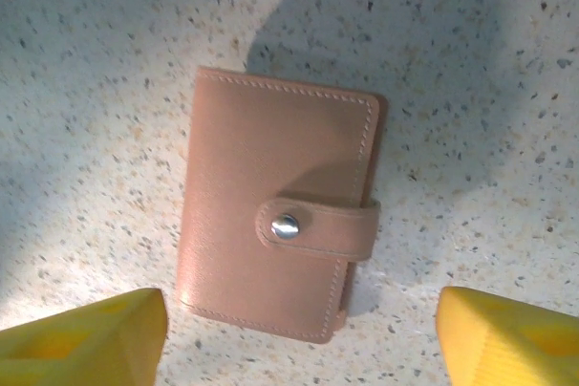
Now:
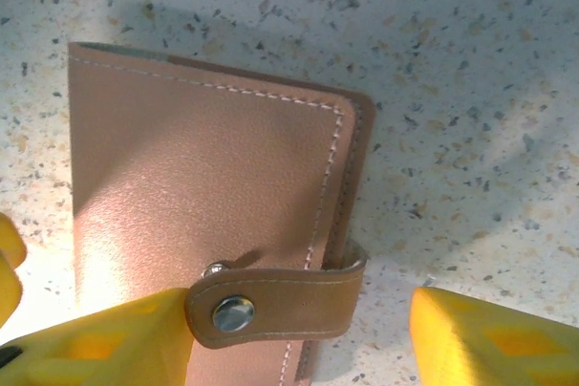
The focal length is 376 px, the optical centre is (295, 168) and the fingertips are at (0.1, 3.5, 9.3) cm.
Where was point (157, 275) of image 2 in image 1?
[239, 202]
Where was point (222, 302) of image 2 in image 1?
[278, 217]
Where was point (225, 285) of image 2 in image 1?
[282, 206]
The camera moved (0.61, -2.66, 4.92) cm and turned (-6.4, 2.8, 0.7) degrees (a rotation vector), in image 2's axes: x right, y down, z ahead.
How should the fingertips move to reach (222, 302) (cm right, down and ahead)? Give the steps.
In image 1: (278, 217)
Lens distortion: small
With the camera's turn undone = (278, 217) rotated by (6.4, -2.8, -0.7) degrees = (260, 175)
Disparity in y = 175 - 302 = -127 px
Pixels from centre = 175 - 168 = 7 px
Depth = (focal length * move down - pixels from centre * move ahead) / disparity = (376 * (-2.66) - 7 * 4.92) / (-127) = (-1000.16 - 34.44) / (-127) = -1034.6 / (-127) = 8.1 cm
Right of the camera = (x - centre x) * depth / focal length = (222 - 295) * 8.1 / 376 = -1.6 cm
Down from the camera = (y - centre y) * depth / focal length = (302 - 168) * 8.1 / 376 = 2.9 cm
From the fingertips = (right, down, depth) - fingertips = (-1.6, 2.9, 8.1) - (0.1, 3.5, 9.3) = (-1.7, -0.6, -1.2) cm
Would closing now pinch that exact spot? maybe
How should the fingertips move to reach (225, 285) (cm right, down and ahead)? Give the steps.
In image 1: (282, 206)
Lens distortion: small
With the camera's turn undone = (282, 206) rotated by (6.4, -2.8, -0.7) degrees = (264, 164)
Disparity in y = 164 - 285 = -121 px
Pixels from centre = 164 - 168 = -4 px
Depth = (focal length * move down - pixels from centre * move ahead) / disparity = (376 * (-2.66) - (-4) * 4.92) / (-121) = (-1000.16 - (-19.68)) / (-121) = -980.48 / (-121) = 8.1 cm
Right of the camera = (x - centre x) * depth / focal length = (225 - 295) * 8.1 / 376 = -1.5 cm
Down from the camera = (y - centre y) * depth / focal length = (285 - 168) * 8.1 / 376 = 2.5 cm
From the fingertips = (right, down, depth) - fingertips = (-1.5, 2.5, 8.1) - (0.1, 3.5, 9.3) = (-1.6, -1.0, -1.2) cm
Would closing now pinch that exact spot? maybe
